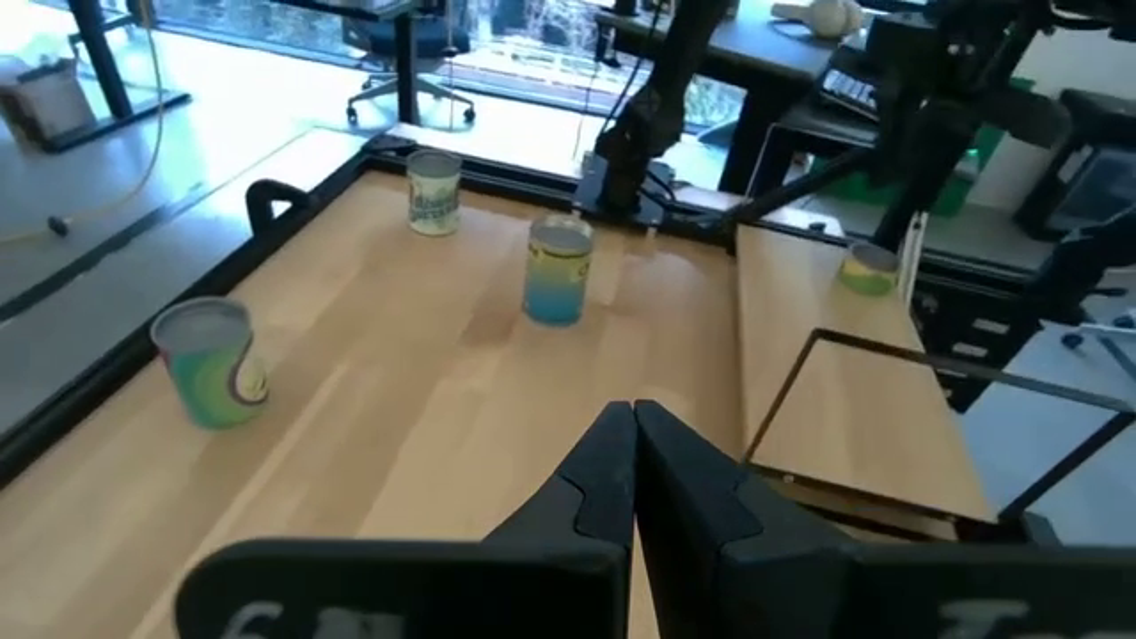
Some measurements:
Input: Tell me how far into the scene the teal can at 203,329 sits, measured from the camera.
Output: 0.428m.
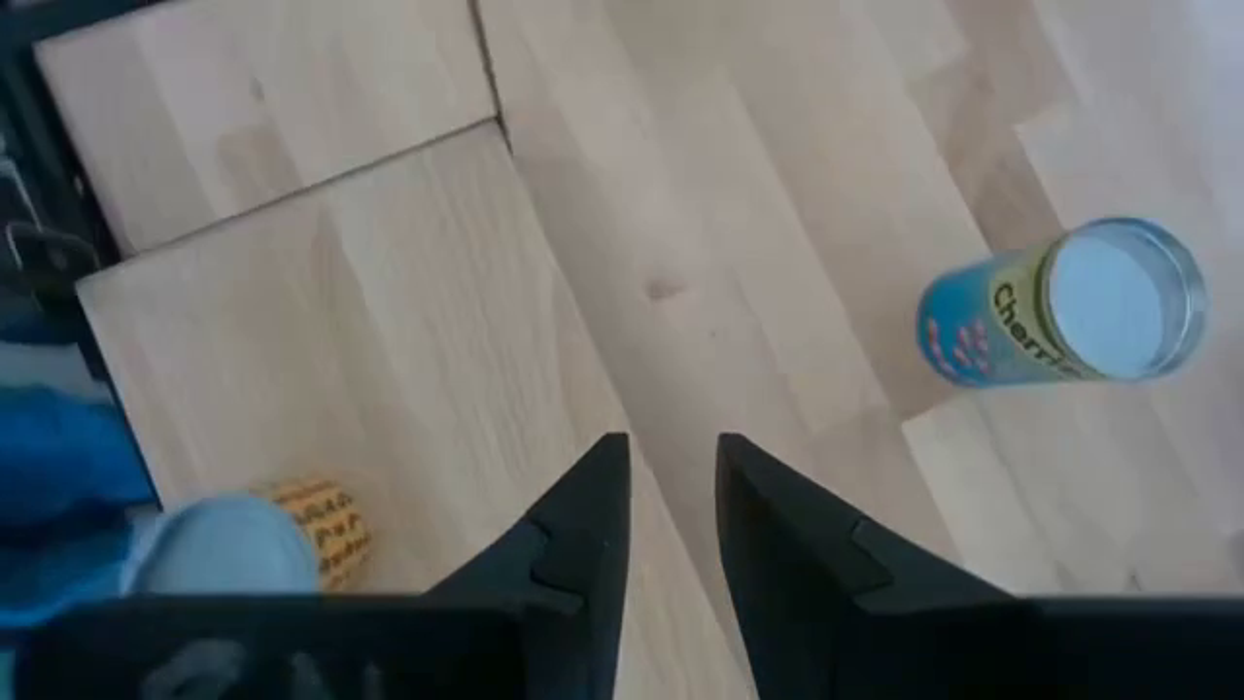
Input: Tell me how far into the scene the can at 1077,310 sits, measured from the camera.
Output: 0.252m.
